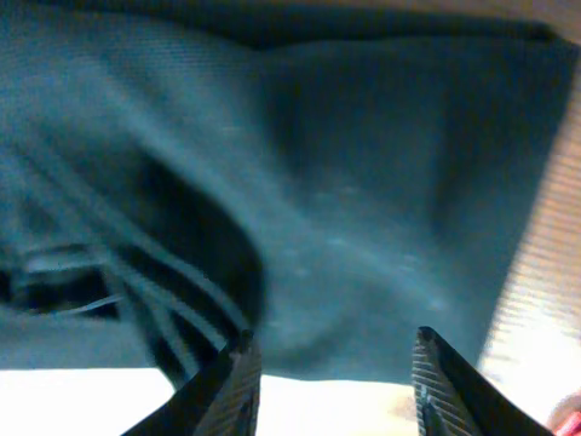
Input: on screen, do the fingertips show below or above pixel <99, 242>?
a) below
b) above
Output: a
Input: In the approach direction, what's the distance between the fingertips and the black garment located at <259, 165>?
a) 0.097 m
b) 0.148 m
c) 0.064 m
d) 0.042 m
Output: c
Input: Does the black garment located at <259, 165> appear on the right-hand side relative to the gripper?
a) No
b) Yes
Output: a
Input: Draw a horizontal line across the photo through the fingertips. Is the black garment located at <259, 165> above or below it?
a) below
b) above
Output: b
